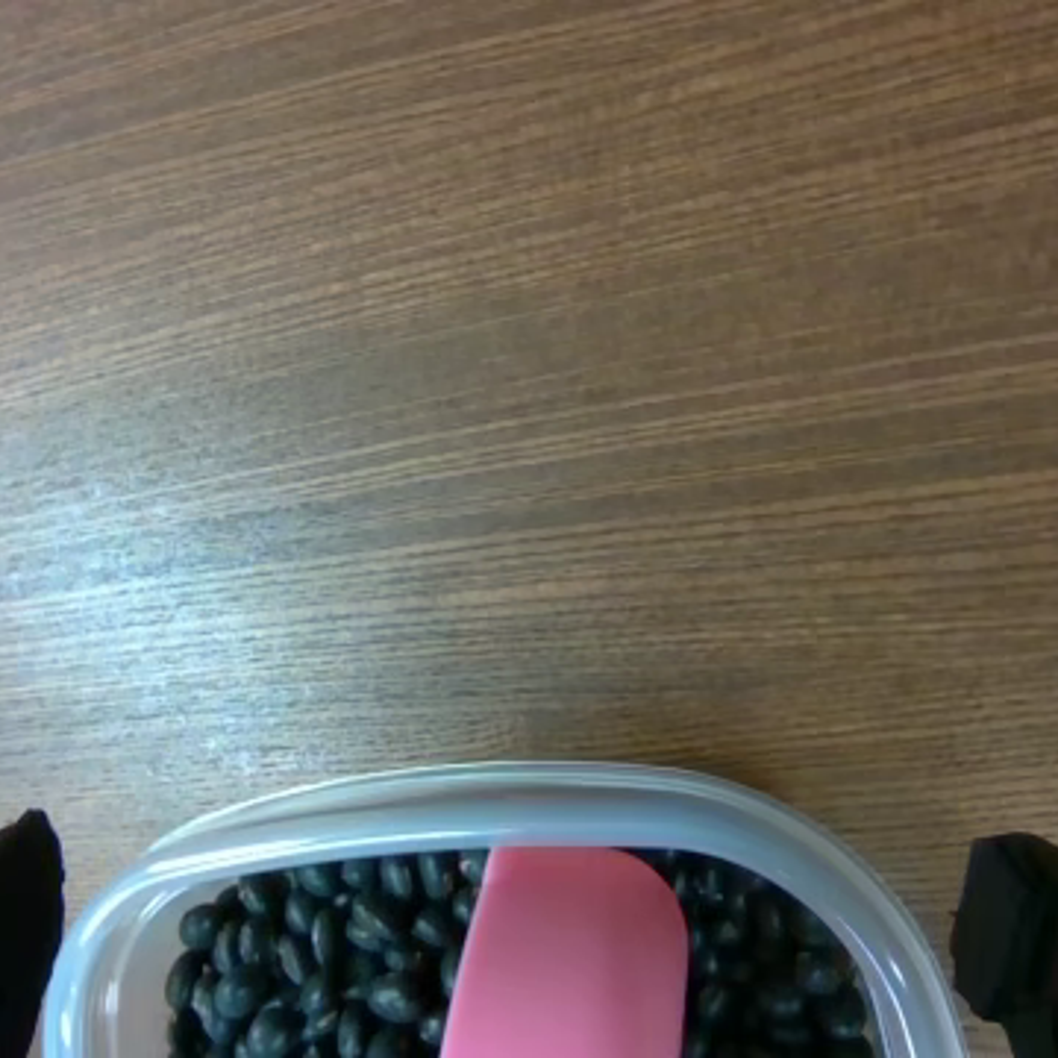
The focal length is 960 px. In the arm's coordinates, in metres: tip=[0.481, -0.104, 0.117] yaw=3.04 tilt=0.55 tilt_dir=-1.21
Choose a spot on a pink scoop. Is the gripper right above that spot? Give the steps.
Pink scoop: pixel (571, 974)
Spot straight below the gripper: (625, 765)
Gap right in the picture ≈ -0.007 m
Gap up in the picture ≈ -0.031 m
Picture right, in the arm's axes = (cos(yaw), sin(yaw)) = (cos(3.04), sin(3.04)) = (-0.995, 0.101)
Picture up, in the arm's axes = (-sin(yaw), cos(yaw)) = (-0.101, -0.995)
Move = gap right × picture right + gap up × picture up = -0.007 × (-0.995, 0.101) + (-0.031) × (-0.101, -0.995) = (0.010, 0.030) m
Target = tip + move = (0.481, -0.104) + (0.010, 0.030) = (0.491, -0.074) m
Distance to move = √(0.010² + 0.030²) = 0.032 m
Lined up (within 0.02 m)? 0.032 ≥ 0.02, so no
